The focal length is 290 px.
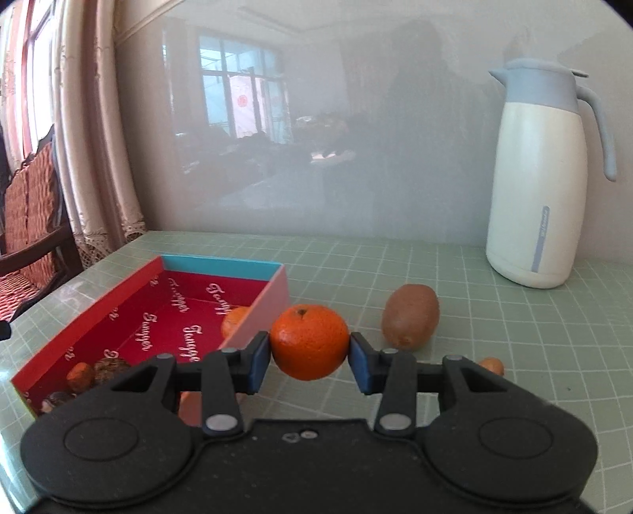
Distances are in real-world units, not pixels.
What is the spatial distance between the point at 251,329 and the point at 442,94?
376 millimetres

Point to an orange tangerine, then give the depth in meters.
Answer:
(309, 342), 0.111 meters

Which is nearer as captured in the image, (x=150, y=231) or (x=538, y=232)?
(x=538, y=232)

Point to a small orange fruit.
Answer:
(491,364)

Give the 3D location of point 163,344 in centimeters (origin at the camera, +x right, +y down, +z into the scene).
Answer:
(-14.3, 7.4, 25.7)

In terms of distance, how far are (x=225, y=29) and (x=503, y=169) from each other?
498 millimetres

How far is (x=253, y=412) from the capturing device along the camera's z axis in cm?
18.9

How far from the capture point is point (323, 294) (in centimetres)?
31.7

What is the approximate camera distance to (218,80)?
1.423 ft

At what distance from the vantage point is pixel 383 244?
40.3cm

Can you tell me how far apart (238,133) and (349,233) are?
0.262m

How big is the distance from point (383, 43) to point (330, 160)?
0.203 m

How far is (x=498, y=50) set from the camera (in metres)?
0.253

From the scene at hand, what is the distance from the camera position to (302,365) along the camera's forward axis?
110 mm

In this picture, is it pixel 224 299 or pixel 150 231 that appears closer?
pixel 224 299

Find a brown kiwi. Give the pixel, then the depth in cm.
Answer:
(410, 321), 21.0 cm

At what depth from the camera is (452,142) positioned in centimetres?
34.8

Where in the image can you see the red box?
(158,312)

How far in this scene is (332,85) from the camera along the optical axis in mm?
374

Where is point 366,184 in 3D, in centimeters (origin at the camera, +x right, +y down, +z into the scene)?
(8.5, -12.7, 42.7)

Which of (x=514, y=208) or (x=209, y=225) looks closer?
(x=514, y=208)
